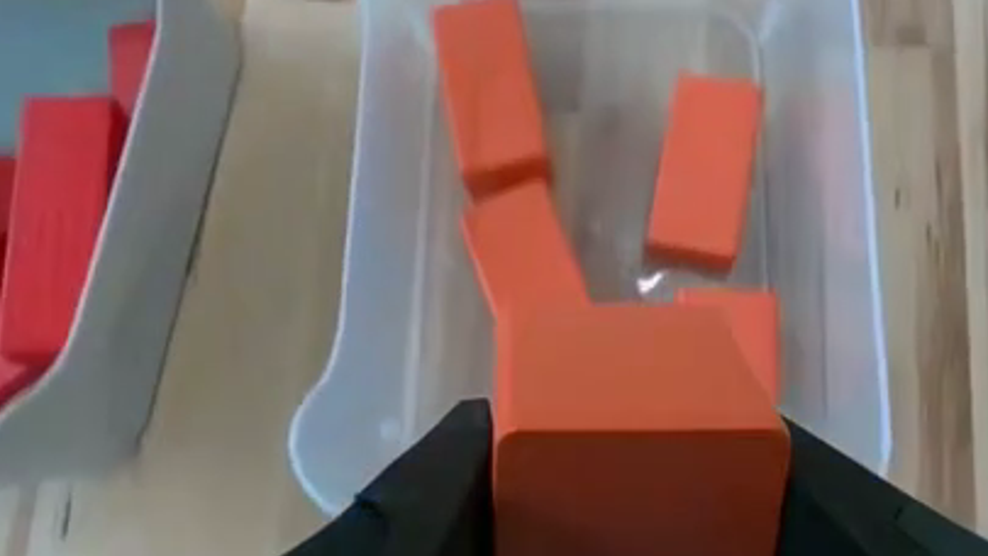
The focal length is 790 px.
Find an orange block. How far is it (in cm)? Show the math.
Location: (642, 447)
Endpoints: (494, 477), (784, 477)
Span in the image = 784 - 494 = 290 px
Actual span ~ 3.0 cm
Depth = focal length * actual span / span in the image = 790 * 3.0 / 290 = 8.2 cm
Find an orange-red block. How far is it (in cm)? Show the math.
Location: (479, 32)
Endpoints: (444, 104), (532, 85)
Span in the image = sqrt((532 - 444)**2 + (104 - 85)**2) = 90 px
Actual span ~ 2.9 cm
Depth = focal length * actual span / span in the image = 790 * 2.9 / 90 = 25.5 cm
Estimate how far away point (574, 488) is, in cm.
8.1
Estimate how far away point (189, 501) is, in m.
0.264
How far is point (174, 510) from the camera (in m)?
0.264
